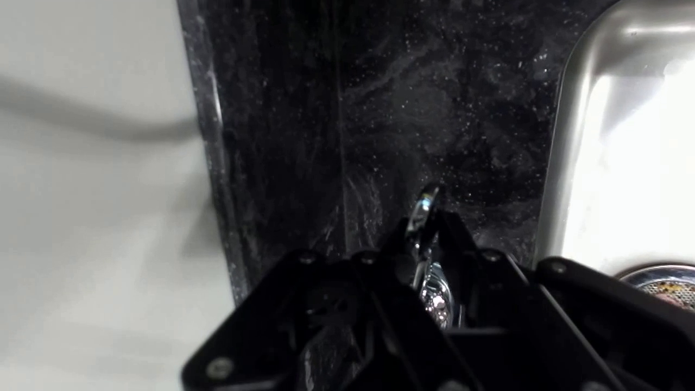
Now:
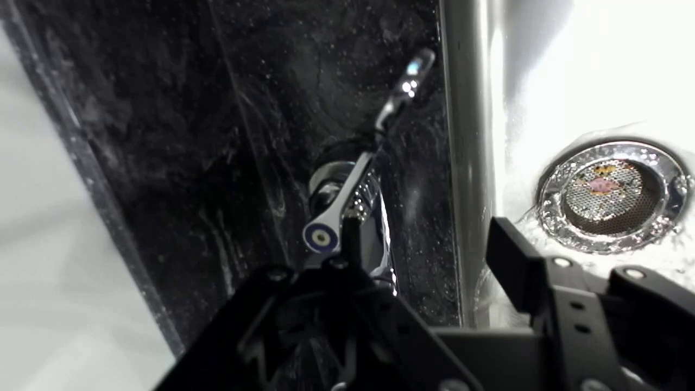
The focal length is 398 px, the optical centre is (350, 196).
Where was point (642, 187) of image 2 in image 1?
out of view
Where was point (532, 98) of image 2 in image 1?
[609, 209]
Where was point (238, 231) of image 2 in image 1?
hidden
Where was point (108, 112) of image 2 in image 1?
[259, 211]
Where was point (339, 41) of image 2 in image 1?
[449, 156]
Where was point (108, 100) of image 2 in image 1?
[261, 201]
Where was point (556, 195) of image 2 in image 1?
hidden
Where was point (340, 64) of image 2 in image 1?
[445, 175]
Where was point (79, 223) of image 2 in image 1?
[218, 300]
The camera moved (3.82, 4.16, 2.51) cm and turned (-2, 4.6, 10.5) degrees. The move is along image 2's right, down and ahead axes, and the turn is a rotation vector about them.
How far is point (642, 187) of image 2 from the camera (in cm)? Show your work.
Match in image 1: out of view, so can't triangulate
Depth ≈ 35.1 cm
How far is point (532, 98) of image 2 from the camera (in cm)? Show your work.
Match in image 1: (609, 209)
Lens distortion: small
With the camera's turn undone = (609, 209) rotated by (2, -4.6, -10.5) degrees = (563, 152)
Disparity in y = 152 − 98 = 54 px
Pixels from centre = 152 − 196 = -44 px
Depth = (focal length × move down − pixels from centre × move ahead) ÷ disparity = (398 × 4.16 − (-44) × 2.51) ÷ 54 = (1655.68 − (-110.44)) ÷ 54 = 1766.12 ÷ 54 = 32.7 cm
